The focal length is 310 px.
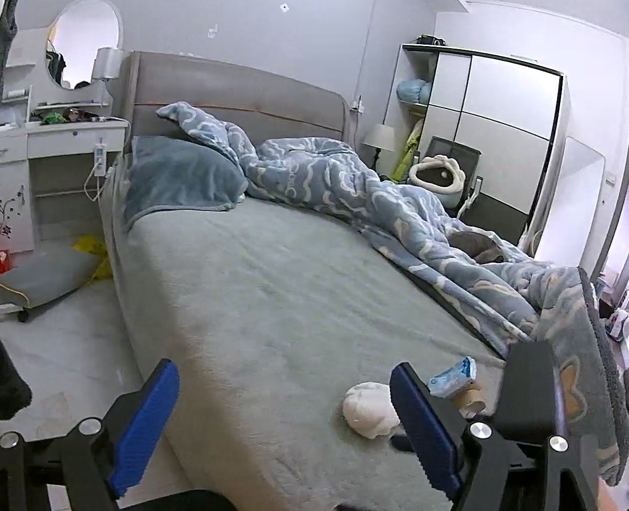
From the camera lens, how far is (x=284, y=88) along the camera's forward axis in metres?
1.753

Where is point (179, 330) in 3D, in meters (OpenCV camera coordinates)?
(-0.209, 0.115, 0.441)

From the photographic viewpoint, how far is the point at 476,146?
2.014m

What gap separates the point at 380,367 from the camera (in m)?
0.412

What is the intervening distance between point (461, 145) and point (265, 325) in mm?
2230

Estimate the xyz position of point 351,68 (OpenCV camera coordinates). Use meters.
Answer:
(0.323, -1.470, 2.125)

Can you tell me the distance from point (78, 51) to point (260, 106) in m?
1.111

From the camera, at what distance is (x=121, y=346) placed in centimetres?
82.1

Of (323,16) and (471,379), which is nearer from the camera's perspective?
(471,379)

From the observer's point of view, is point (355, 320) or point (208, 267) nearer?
point (355, 320)

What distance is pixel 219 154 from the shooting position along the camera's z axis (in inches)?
40.71

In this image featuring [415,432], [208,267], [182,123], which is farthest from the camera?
[182,123]

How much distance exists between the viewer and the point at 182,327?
17.43 inches

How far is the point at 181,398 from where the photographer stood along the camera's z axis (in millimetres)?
404

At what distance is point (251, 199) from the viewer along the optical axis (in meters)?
1.085

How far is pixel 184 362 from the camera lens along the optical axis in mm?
409

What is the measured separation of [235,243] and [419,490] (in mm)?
601

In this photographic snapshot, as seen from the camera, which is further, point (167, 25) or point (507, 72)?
point (507, 72)

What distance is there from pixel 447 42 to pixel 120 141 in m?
2.725

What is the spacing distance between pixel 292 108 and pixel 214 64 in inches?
22.41

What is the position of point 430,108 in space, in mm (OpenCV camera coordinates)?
(987, -1233, 2270)

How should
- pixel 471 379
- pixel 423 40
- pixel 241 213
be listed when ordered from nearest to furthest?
pixel 471 379 < pixel 241 213 < pixel 423 40

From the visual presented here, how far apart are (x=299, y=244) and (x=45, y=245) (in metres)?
1.382
